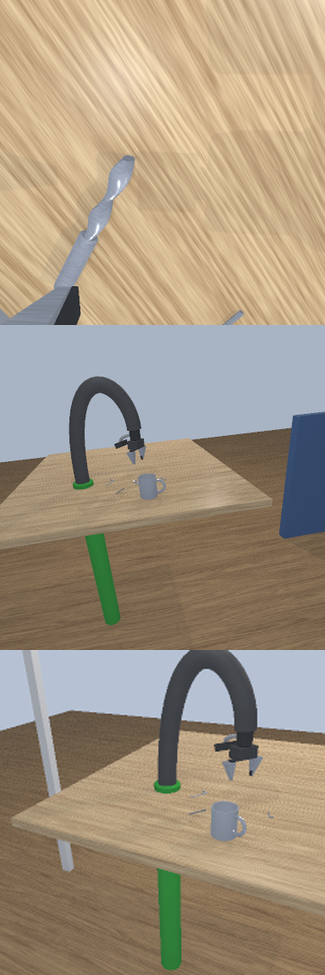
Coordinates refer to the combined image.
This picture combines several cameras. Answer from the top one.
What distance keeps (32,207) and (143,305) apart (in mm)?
95

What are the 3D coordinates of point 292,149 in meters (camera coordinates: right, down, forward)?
(0.069, -0.007, 0.155)

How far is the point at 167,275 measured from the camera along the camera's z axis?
18.6 cm

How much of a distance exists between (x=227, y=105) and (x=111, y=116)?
6.0cm

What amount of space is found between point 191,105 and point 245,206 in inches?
2.57

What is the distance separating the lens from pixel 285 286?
0.600 feet

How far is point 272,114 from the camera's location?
0.15m

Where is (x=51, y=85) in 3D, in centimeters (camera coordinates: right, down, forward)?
(-5.7, -3.9, 15.3)

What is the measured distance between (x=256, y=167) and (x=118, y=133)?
0.252 feet

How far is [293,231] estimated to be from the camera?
170 mm

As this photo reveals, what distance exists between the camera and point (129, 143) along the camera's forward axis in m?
0.16

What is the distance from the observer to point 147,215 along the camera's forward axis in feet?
0.57

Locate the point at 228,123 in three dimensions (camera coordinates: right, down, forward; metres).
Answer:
(0.034, -0.020, 0.153)

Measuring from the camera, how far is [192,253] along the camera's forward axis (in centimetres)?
18.0

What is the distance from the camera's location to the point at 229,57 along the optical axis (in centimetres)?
14.2

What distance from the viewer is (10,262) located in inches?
7.51
